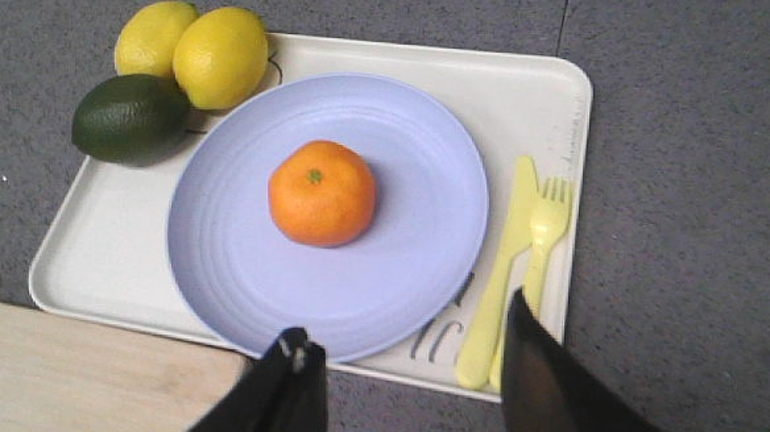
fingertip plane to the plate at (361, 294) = 29.3 cm.
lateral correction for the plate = Left.
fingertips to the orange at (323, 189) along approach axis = 28.8 cm.
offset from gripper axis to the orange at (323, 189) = Left 5.2 cm and down 7.1 cm.
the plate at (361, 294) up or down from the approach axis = Down.
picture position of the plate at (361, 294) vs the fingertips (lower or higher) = Higher.
